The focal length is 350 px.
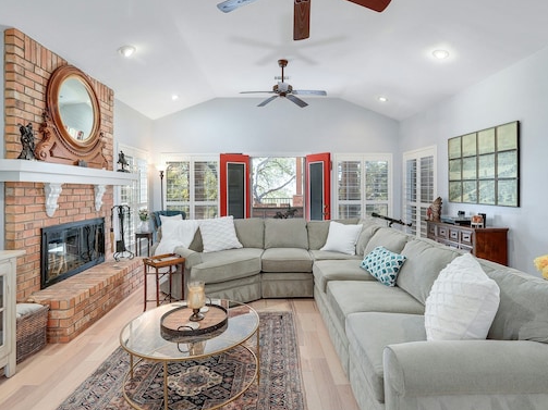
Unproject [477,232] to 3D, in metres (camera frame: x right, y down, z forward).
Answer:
(2.28, 0.31, 3.88)

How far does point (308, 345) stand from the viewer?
2.80m

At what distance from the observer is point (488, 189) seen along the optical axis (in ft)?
13.8

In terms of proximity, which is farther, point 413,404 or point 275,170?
point 275,170

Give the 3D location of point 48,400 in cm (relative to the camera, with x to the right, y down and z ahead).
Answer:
(-136, 118, 209)

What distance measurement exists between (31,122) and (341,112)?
5232mm

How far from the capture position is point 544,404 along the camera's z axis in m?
1.34

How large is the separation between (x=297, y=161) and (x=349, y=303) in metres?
9.09

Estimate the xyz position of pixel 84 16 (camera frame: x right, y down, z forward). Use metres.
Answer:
(-1.69, -1.68, 3.16)

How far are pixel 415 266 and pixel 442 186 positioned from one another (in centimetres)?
328

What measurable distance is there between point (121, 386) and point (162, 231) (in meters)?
2.24

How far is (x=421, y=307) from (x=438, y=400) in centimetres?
101

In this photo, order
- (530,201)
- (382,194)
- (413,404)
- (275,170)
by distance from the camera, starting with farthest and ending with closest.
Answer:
1. (275,170)
2. (382,194)
3. (530,201)
4. (413,404)

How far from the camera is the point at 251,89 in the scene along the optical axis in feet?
20.7

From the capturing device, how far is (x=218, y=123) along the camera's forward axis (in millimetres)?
6883

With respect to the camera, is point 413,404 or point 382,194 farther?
point 382,194

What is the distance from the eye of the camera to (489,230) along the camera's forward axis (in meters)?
3.87

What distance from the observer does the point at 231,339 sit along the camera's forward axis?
2.01 metres

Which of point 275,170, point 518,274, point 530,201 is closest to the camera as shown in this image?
point 518,274

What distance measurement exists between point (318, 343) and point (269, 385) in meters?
0.74

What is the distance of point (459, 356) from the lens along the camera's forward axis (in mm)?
1360

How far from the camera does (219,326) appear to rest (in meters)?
2.13

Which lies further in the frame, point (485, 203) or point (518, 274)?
point (485, 203)
